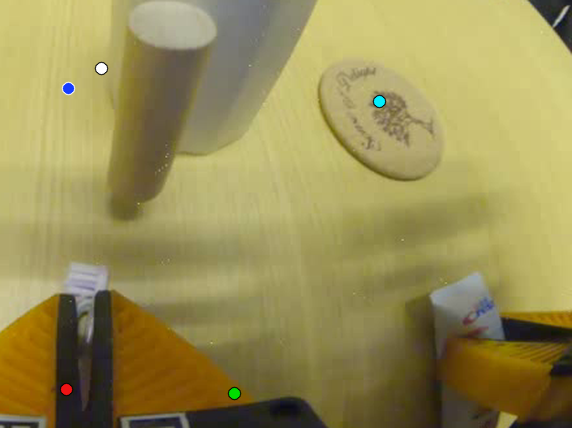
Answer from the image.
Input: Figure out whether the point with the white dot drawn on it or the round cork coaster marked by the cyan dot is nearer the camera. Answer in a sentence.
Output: In this photo, of the round cork coaster marked by the cyan dot and the point with the white dot drawn on it, the one closer to the camera is the point with the white dot drawn on it.
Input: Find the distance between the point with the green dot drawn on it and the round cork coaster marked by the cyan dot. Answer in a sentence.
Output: The real-world distance between the point with the green dot drawn on it and the round cork coaster marked by the cyan dot is approximately 222 millimeters.
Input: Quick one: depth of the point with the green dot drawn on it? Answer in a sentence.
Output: The camera depth at the point with the green dot drawn on it is 99 millimeters.
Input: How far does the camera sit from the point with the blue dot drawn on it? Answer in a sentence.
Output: Seen from the camera, the point with the blue dot drawn on it lies at a depth of 183 millimeters.
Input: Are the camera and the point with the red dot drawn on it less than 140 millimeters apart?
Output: yes
